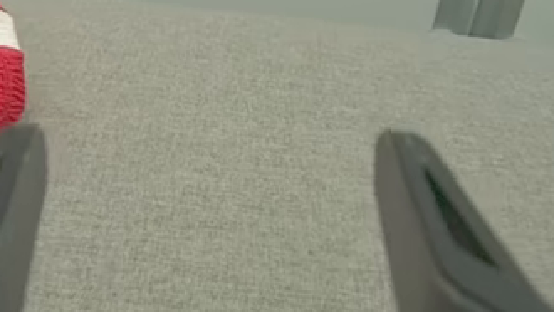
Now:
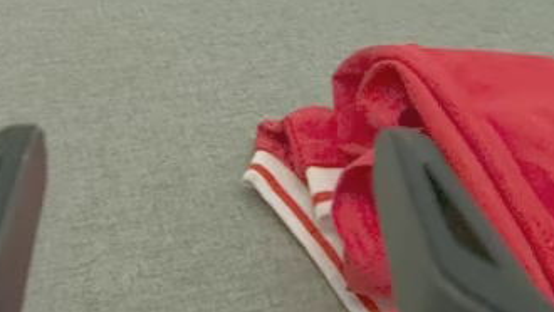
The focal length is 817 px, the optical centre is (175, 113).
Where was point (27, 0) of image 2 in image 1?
[445, 59]
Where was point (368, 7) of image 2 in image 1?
out of view
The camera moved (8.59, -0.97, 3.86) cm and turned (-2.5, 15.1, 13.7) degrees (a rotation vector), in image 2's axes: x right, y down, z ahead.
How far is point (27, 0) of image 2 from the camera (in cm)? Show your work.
In image 1: (445, 59)
Lens distortion: small
Without the rotation = (445, 59) rotated by (2.5, -15.1, -13.7) degrees = (200, -8)
Disparity in x = 200 - 27 = 173 px
Pixels from centre = 200 - 175 = 25 px
Depth = (focal length × move right - pixels from centre × move ahead) / disparity = (817 × 8.59 - 25 × 3.86) / 173 = (7018.03 - 96.5) / 173 = 6921.53 / 173 = 40.0 cm
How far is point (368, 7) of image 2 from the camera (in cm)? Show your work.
In image 1: out of view, so can't triangulate
Depth ≈ 39.6 cm
